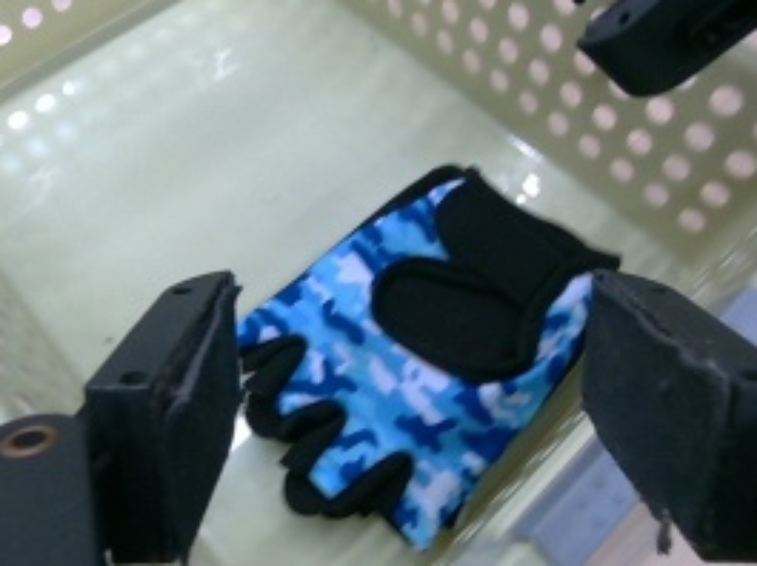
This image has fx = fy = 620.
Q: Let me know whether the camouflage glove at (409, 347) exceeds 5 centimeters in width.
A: Yes.
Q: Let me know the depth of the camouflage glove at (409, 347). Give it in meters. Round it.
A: Approx. 0.19 meters.
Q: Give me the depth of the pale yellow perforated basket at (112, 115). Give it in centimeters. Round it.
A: Approx. 27 centimeters.
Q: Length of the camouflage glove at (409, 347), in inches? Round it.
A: Approx. 5 inches.
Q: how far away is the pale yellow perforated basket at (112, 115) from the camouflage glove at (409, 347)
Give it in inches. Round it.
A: Approx. 7 inches.
